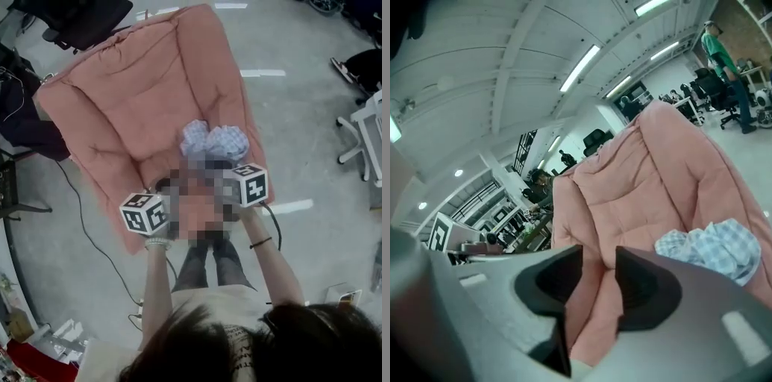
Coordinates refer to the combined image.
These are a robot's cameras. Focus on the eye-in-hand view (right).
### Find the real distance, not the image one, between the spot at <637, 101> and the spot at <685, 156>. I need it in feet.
20.1 feet

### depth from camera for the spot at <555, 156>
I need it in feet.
16.5 feet

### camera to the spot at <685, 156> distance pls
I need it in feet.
0.6 feet

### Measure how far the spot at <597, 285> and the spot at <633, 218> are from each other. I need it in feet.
1.0 feet

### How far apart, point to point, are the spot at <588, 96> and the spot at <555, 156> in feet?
9.5 feet

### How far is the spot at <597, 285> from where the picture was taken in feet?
1.2 feet

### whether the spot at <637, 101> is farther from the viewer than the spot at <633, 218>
Yes

